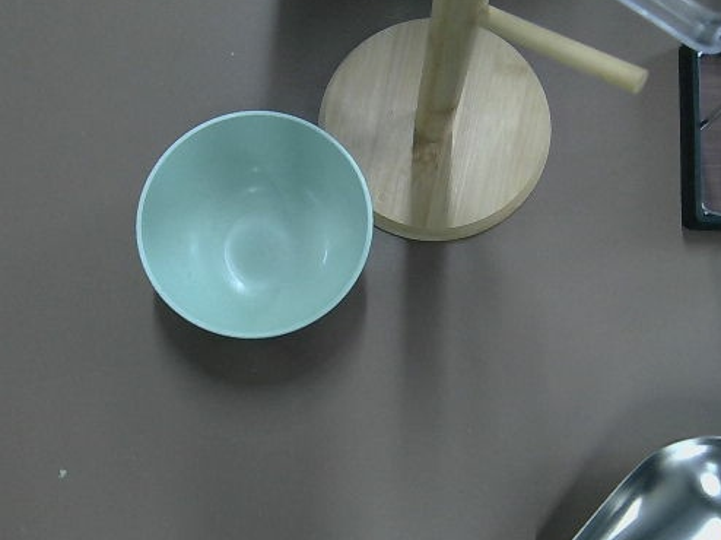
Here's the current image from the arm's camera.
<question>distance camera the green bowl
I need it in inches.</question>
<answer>16.9</answer>
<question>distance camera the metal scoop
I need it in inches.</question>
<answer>15.2</answer>
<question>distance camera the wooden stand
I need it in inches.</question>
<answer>15.2</answer>
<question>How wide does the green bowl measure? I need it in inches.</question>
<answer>5.2</answer>
